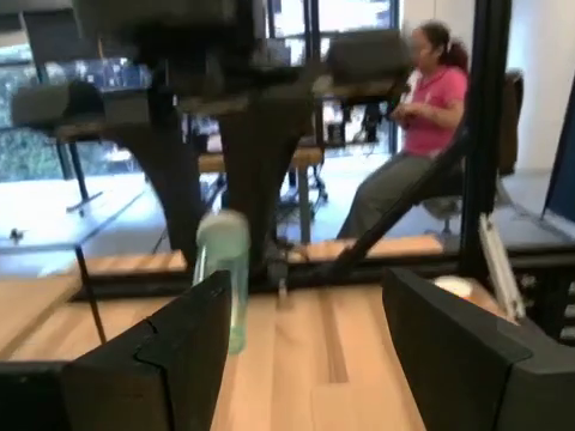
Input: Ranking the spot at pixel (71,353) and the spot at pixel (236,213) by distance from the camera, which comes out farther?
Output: The spot at pixel (71,353).
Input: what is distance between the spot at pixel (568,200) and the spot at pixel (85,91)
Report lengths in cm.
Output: 346.2 cm.
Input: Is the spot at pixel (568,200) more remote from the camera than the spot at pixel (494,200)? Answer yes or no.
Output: Yes.
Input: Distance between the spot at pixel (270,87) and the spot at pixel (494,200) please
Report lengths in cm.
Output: 54.2 cm.
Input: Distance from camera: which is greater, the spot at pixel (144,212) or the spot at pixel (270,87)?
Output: The spot at pixel (144,212).
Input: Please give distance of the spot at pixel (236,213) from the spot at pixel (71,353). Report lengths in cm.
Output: 47.0 cm.
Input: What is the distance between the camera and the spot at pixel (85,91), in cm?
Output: 17.2 cm.
